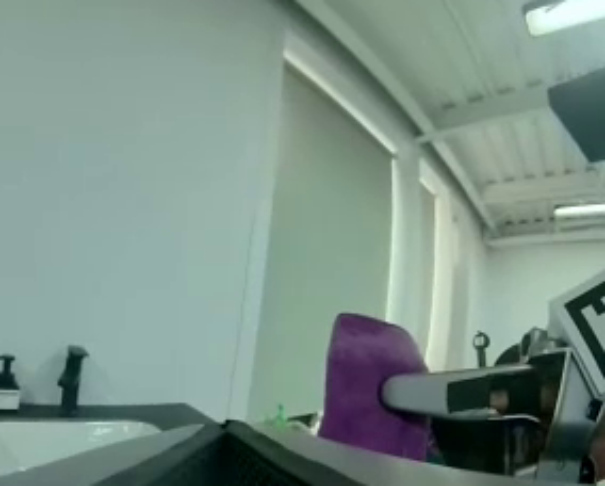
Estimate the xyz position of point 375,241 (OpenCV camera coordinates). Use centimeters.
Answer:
(55.3, -0.9, 249.0)

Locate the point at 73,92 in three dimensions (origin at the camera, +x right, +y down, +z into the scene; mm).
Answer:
(-693, -501, 800)

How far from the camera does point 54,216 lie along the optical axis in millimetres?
741

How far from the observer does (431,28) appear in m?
2.02

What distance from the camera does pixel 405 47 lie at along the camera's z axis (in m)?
2.20

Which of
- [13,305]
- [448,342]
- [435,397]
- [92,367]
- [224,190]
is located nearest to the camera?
[435,397]

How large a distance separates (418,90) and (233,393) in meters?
2.67

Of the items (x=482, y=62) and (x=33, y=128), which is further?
(x=482, y=62)

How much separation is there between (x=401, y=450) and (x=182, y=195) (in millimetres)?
1064

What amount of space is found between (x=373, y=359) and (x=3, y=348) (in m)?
0.94

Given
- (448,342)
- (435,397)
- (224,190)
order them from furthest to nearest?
1. (448,342)
2. (224,190)
3. (435,397)

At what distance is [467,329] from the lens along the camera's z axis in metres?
3.81

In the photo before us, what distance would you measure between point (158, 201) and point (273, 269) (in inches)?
27.75

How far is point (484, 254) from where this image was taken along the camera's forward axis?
15.488 ft

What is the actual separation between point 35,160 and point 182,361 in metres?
0.82

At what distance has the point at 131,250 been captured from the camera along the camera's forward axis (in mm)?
920

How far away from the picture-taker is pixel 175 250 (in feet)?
3.44

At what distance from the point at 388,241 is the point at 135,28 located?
2263mm

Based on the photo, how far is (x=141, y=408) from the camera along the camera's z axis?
0.86 meters

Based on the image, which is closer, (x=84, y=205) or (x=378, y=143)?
(x=84, y=205)

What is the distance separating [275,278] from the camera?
1.57 m

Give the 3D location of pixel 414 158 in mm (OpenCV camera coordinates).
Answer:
(998, -735, 2880)

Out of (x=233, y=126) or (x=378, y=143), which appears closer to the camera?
(x=233, y=126)
